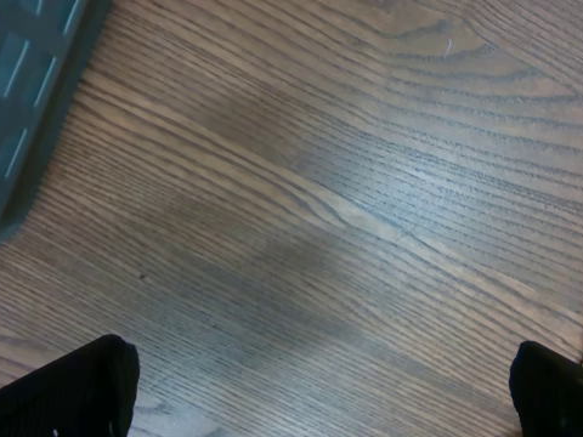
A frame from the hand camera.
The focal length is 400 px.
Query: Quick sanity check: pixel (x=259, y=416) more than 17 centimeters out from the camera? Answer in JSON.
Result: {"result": true}
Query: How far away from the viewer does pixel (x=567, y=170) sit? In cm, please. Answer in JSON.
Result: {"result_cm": 23.2}
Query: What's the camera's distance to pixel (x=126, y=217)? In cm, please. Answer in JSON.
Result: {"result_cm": 24.2}
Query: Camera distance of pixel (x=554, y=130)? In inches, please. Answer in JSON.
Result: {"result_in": 9.1}
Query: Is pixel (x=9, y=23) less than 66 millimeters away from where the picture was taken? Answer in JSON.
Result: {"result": false}
